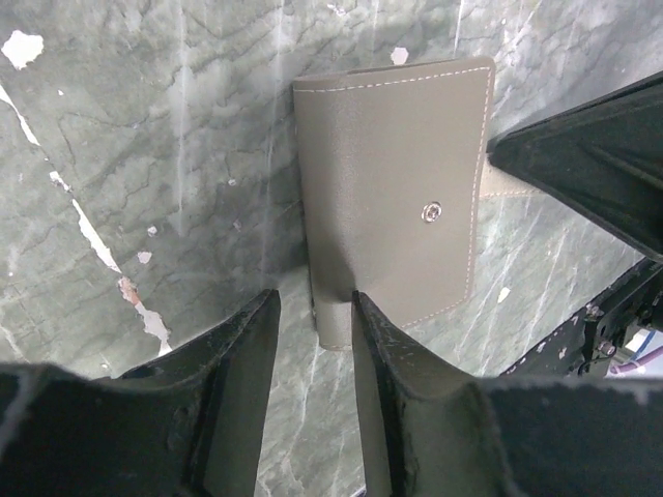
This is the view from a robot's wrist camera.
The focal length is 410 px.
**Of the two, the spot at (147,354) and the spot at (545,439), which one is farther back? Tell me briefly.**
The spot at (147,354), I'd say.

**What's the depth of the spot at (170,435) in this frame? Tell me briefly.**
I'd estimate 2.1 in.

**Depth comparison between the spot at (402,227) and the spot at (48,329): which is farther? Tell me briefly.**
I think the spot at (402,227).

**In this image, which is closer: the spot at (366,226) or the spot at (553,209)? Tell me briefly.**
The spot at (366,226) is nearer.

